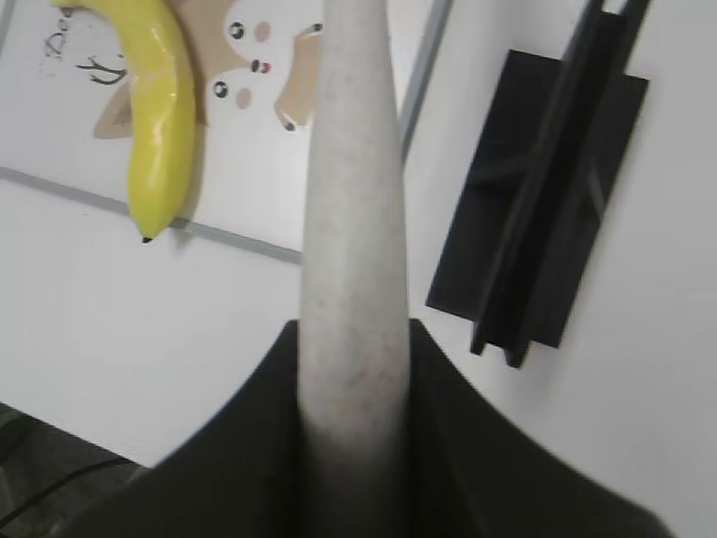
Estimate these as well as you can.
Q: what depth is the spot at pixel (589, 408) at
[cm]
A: Close to 30.8cm.
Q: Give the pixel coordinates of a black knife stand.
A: (538, 214)
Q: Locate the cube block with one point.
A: I don't see the cube block anywhere in the frame.
